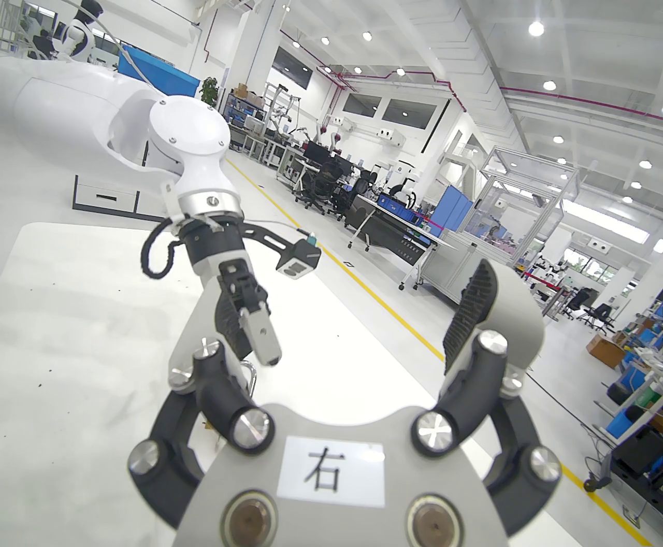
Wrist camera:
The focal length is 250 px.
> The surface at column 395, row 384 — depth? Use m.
Close to 0.462 m.
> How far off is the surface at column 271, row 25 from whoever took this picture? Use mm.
It's 4666 mm away.
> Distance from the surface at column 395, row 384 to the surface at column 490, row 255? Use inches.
Around 109.1 in, point to point.
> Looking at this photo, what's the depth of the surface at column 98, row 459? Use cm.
Estimated at 20.7 cm.
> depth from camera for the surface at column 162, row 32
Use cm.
Roughly 457.3 cm.
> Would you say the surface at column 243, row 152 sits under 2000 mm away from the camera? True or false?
false
